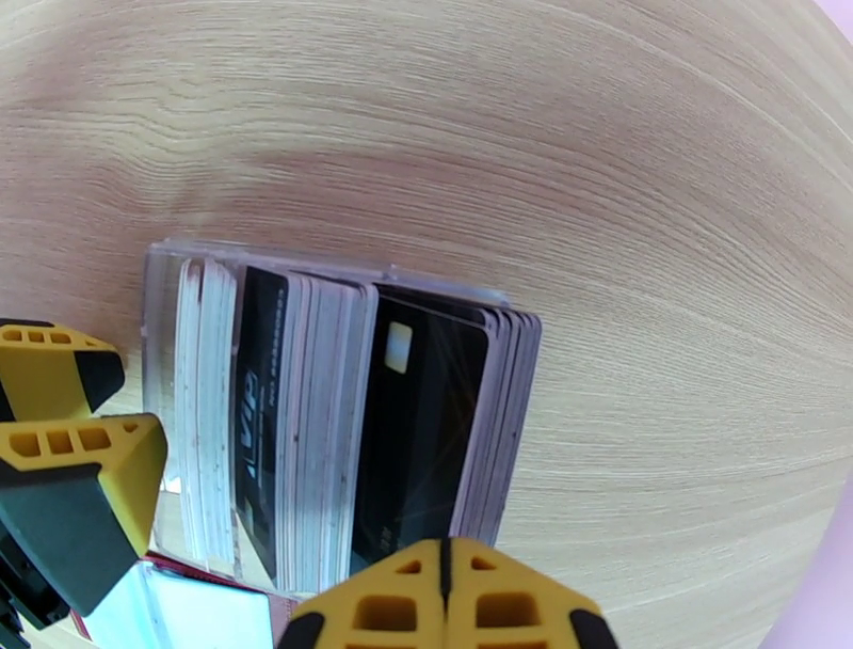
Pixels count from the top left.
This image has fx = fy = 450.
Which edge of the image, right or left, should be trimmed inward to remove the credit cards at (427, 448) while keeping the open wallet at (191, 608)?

right

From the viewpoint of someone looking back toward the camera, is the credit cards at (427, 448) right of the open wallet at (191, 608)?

no

